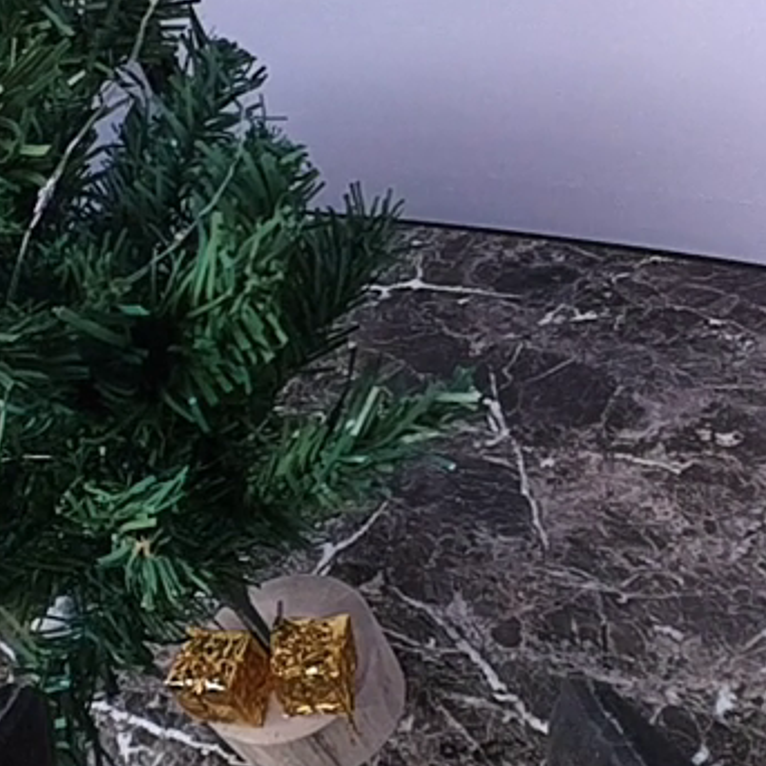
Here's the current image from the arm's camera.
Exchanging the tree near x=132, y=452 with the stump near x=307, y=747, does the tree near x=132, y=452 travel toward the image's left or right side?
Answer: right
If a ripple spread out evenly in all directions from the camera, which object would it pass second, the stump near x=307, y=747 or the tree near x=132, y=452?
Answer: the stump
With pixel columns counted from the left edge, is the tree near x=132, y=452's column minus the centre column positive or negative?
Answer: negative
